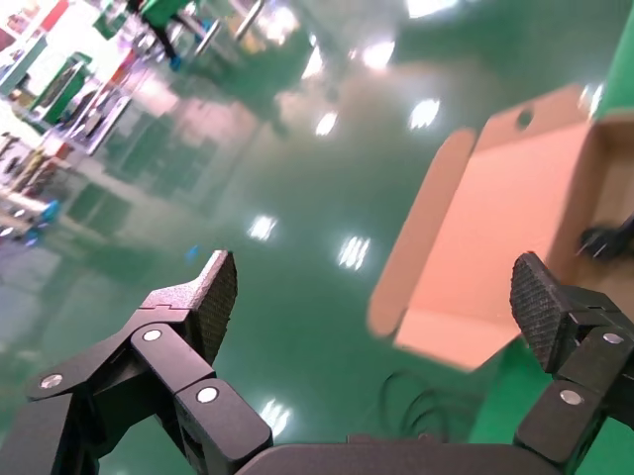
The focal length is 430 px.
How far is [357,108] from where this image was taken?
83.4 centimetres

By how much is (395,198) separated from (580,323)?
538 mm

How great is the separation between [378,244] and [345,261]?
0.205 ft

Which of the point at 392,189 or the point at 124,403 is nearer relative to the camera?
the point at 124,403

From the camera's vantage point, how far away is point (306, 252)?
73.0cm

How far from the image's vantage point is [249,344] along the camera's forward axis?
714 millimetres

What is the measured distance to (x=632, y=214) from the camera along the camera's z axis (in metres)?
0.358

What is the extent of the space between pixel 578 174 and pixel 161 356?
41.4 centimetres

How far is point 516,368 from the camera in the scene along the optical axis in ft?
1.255

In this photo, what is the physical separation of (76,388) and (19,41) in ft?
18.037

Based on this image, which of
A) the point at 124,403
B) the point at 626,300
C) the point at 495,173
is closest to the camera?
the point at 124,403

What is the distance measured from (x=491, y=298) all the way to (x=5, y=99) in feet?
17.133

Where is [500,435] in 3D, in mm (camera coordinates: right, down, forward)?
(162, 175, 364)

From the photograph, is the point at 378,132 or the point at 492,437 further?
the point at 378,132

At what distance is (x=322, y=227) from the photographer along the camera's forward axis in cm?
73.0

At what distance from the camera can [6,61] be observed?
435.4cm

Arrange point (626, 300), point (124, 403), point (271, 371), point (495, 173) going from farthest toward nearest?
1. point (271, 371)
2. point (495, 173)
3. point (626, 300)
4. point (124, 403)

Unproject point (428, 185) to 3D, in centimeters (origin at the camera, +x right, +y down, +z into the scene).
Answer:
(15.2, -7.0, 57.5)

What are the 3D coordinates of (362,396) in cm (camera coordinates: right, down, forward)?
(5.5, 19.3, 51.6)

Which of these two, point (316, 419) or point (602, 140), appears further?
point (316, 419)

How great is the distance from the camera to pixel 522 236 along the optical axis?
41.3 centimetres

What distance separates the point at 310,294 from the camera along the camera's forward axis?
25.91 inches

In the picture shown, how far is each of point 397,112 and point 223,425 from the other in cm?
73.4
